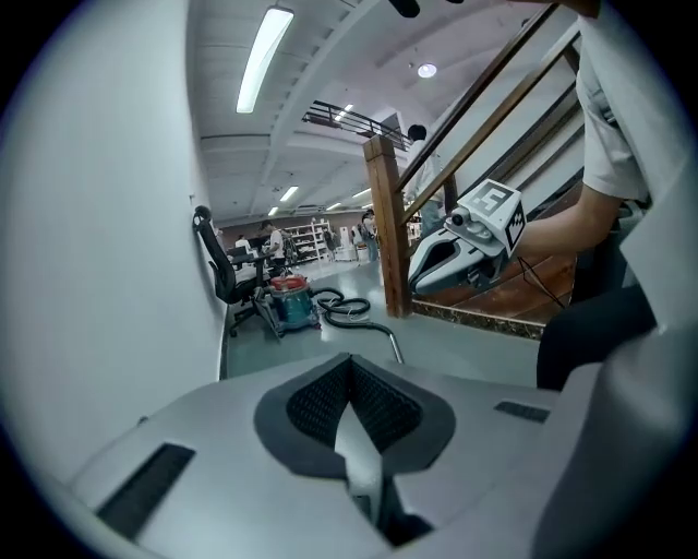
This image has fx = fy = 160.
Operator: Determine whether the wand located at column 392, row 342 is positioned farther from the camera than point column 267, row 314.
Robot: no
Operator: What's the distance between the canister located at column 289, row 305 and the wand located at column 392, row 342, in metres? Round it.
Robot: 0.79 metres
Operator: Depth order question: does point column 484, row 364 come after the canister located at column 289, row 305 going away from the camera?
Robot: no
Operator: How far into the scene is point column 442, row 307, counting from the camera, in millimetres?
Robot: 1063 millimetres
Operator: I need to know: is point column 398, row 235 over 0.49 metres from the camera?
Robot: yes
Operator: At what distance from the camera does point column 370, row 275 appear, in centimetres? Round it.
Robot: 271 centimetres
